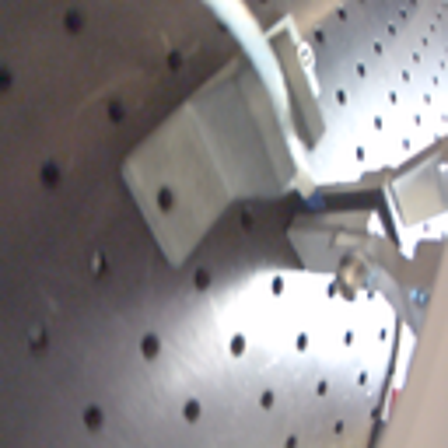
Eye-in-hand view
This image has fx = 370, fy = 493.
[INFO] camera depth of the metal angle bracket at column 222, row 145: 4.5 in
